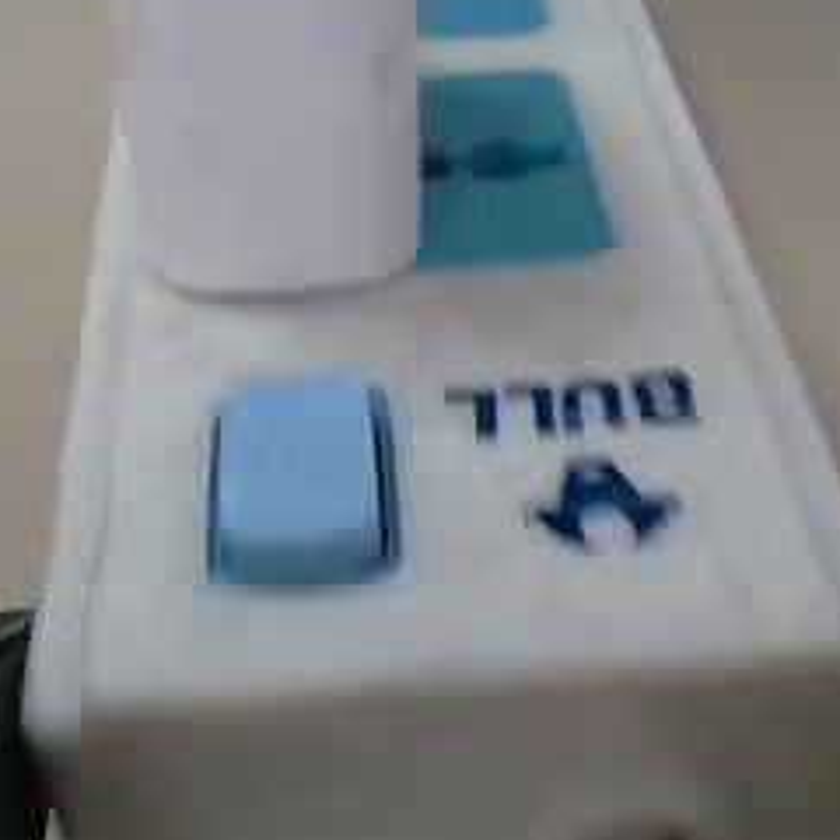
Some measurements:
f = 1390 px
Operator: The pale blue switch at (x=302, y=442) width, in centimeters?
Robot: Something like 1.2 cm.
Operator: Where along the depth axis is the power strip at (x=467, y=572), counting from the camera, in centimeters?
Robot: That's 8.9 cm.
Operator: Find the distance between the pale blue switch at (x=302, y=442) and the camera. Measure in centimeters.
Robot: The depth is 9.4 cm.
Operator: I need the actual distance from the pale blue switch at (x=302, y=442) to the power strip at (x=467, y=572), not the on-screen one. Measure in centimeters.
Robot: Best guess: 1.5 cm.
